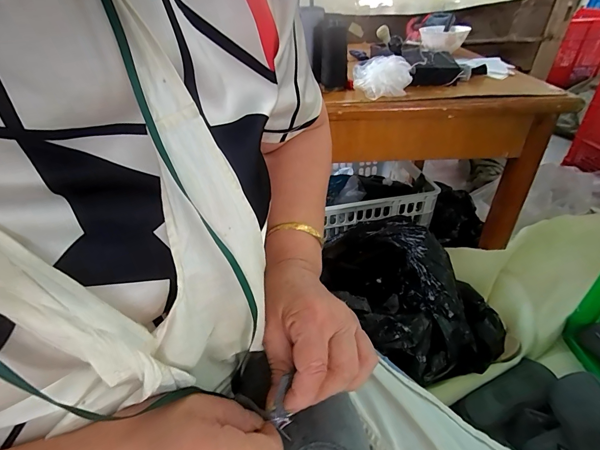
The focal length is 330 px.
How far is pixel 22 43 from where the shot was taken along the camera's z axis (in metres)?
0.126

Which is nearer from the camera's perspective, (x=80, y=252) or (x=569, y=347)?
(x=80, y=252)

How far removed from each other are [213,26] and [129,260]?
138 mm

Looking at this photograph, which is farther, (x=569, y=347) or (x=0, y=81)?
(x=569, y=347)

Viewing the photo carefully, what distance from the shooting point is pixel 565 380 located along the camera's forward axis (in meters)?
0.648

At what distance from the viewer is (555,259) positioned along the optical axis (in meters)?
0.972

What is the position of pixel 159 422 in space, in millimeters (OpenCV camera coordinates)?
(-84, 119, 200)

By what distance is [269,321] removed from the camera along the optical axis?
262mm

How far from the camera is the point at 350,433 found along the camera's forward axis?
250 millimetres

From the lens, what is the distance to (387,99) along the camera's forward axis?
58.8cm

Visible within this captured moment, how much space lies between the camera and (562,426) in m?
0.600

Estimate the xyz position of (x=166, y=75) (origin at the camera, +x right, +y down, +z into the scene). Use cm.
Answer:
(-6.3, -7.1, 15.8)

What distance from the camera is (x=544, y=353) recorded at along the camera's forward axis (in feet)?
2.793

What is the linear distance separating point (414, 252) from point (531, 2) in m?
1.022

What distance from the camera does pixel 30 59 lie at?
129mm

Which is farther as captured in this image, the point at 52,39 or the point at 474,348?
the point at 474,348

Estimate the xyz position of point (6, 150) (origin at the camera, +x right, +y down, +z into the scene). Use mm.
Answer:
(-125, -32, 142)

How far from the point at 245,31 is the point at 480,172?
1.359m

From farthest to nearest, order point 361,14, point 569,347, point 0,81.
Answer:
point 361,14 > point 569,347 > point 0,81

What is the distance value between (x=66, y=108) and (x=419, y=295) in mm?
680

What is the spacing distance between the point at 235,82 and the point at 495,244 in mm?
747

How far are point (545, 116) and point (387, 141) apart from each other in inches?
10.93

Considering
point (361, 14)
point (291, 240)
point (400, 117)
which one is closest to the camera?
point (291, 240)
